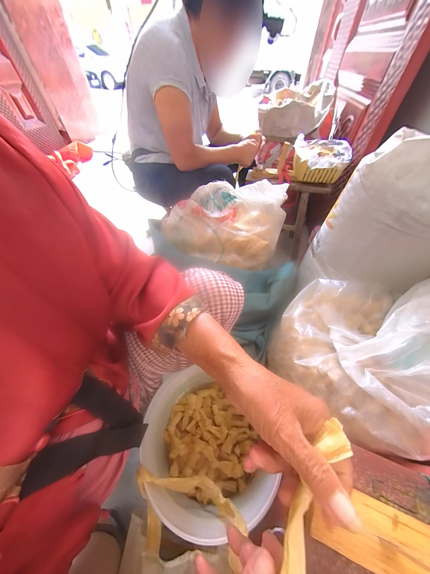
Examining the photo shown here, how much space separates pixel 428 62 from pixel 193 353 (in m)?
1.01

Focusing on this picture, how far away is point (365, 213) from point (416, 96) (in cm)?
59.7

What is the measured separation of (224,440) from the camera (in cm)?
45.0

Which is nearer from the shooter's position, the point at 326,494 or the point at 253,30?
the point at 326,494

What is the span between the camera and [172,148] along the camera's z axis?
689 mm

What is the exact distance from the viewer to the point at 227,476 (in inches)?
16.75

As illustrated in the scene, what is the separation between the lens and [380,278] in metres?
0.48

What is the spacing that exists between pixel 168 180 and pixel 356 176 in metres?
0.65

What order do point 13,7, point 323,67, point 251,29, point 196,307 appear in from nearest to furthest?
1. point 196,307
2. point 251,29
3. point 323,67
4. point 13,7

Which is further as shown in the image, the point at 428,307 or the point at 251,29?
the point at 251,29

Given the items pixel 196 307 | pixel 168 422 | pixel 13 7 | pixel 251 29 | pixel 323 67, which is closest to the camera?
pixel 196 307

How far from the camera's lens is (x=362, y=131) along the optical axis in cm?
71.0

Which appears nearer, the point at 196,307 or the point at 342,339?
the point at 196,307

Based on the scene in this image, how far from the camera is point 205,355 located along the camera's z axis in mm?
209

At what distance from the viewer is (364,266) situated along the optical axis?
494 mm

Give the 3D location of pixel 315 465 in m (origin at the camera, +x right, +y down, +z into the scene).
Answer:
(0.071, 0.125, 0.135)

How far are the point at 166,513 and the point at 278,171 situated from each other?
105.7cm

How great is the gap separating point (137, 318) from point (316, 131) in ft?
3.79

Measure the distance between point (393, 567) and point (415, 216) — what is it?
0.48m

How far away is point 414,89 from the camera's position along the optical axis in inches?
23.95

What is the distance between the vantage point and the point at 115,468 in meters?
0.29

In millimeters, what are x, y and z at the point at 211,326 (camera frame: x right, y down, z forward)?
(-4, 45, 221)

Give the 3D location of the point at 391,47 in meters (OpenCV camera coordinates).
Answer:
(0.583, -0.787, 0.631)
